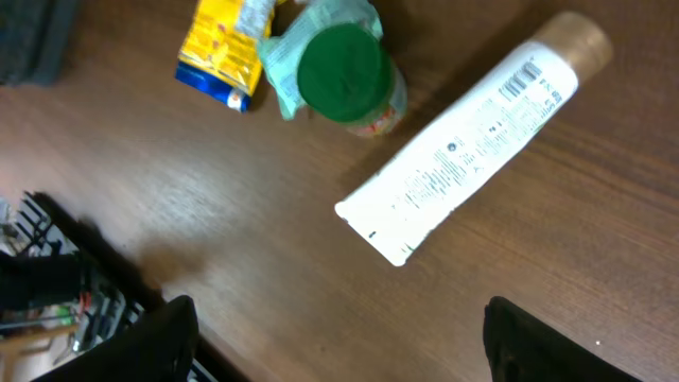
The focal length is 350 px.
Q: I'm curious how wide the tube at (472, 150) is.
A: 56 mm
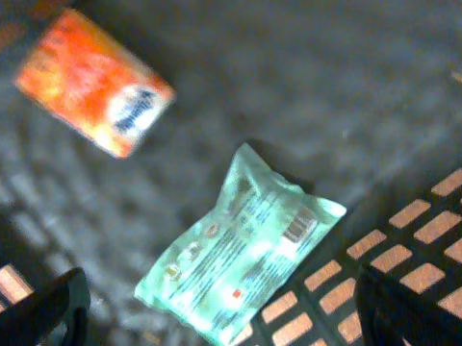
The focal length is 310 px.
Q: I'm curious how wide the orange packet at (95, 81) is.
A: 76 mm
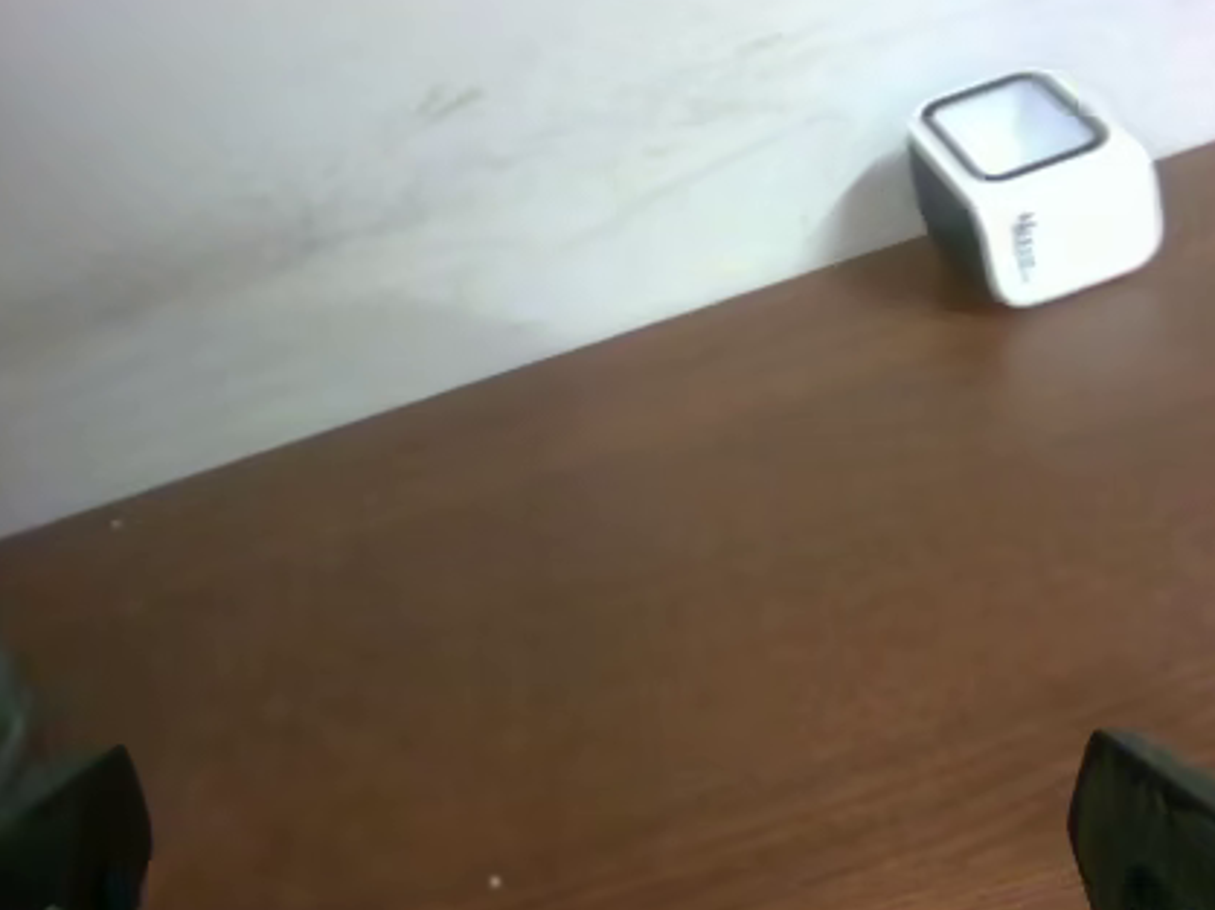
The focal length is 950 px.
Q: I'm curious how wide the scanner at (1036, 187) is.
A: 116 mm
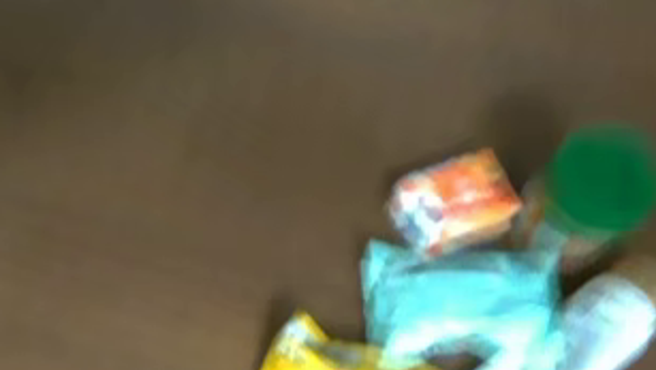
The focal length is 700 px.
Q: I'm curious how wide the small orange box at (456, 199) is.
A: 60 mm
